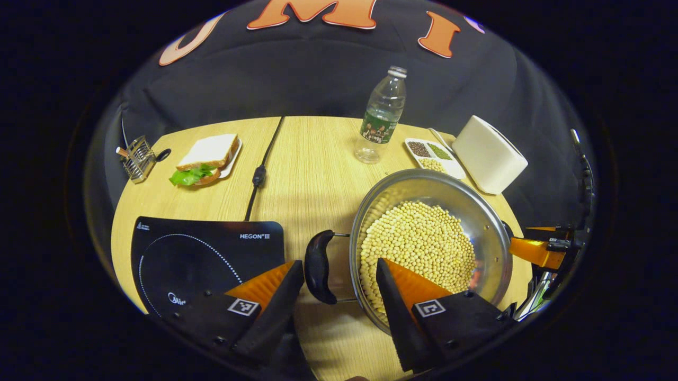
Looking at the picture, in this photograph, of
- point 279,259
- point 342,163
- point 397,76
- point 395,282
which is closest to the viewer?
point 395,282

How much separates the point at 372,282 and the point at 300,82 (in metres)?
0.544

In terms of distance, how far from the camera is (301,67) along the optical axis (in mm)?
333

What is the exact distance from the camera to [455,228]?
24.0 centimetres

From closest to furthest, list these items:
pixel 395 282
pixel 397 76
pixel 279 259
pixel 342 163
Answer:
pixel 395 282 → pixel 279 259 → pixel 397 76 → pixel 342 163

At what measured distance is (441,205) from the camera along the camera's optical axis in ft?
0.851

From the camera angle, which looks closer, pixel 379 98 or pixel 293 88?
pixel 379 98

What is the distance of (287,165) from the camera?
0.306m

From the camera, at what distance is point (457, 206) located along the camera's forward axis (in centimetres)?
24.5

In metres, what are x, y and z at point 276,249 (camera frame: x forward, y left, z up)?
(0.154, 0.062, -0.063)

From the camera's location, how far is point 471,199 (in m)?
0.224

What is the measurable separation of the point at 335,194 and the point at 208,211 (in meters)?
0.211

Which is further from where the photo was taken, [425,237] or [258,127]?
[258,127]

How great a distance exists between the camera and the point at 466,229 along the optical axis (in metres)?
0.236

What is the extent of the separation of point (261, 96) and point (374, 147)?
38.6 cm

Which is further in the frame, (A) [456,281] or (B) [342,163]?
(B) [342,163]

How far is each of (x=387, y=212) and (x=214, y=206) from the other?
270 mm

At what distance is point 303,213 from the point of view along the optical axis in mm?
243

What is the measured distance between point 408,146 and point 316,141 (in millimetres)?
239

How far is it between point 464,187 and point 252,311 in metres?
0.318

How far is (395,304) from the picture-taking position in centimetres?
7.7

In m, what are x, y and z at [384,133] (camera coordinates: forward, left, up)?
(0.282, -0.084, 0.126)

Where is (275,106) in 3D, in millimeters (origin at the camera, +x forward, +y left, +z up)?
(433, 195, 307)
